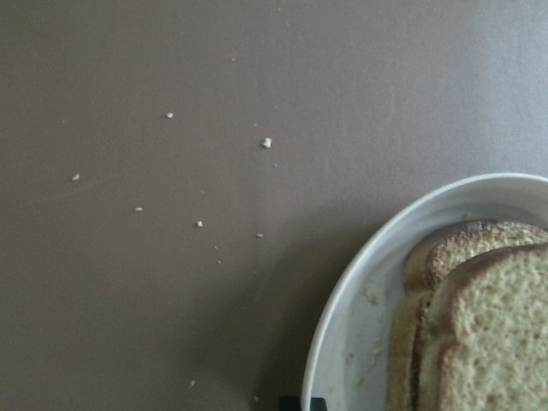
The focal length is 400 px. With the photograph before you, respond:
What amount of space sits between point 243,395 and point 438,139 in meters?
0.146

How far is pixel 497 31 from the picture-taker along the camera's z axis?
8.15 inches

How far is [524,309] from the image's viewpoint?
0.474ft

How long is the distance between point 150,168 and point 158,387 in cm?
8.4

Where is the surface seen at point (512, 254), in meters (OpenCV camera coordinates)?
(0.088, 0.017, 0.148)

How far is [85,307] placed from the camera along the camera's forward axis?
5.71 inches

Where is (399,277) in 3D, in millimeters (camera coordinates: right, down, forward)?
(53, 30, 170)

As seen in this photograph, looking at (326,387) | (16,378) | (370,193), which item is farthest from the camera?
(370,193)

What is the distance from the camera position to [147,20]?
0.155 metres

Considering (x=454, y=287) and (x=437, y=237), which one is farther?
(x=437, y=237)

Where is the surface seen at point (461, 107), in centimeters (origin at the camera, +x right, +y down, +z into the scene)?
(9.3, -5.0, 19.8)

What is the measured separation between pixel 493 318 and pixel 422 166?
76mm

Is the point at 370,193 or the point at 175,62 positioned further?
the point at 370,193

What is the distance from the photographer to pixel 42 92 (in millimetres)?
144

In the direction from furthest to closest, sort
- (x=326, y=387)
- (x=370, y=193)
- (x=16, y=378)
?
(x=370, y=193), (x=326, y=387), (x=16, y=378)

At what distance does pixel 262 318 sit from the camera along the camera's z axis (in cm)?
16.4

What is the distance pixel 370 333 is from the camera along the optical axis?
16.5 centimetres

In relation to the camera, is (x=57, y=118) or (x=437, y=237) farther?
(x=437, y=237)

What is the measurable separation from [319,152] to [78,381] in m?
0.129

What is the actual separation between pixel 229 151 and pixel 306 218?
4.3 centimetres

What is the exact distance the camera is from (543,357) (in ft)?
0.472

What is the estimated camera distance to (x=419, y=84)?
19.1 centimetres

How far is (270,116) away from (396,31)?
0.254 feet
